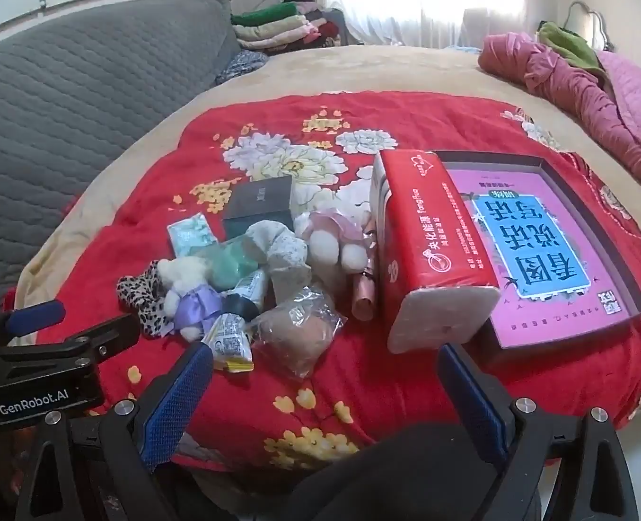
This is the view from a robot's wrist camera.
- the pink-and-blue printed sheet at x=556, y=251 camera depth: 26.5 cm
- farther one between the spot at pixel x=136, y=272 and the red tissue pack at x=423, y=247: The spot at pixel x=136, y=272
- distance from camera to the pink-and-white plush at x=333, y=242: 22.9 cm
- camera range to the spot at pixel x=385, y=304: 22.3 cm
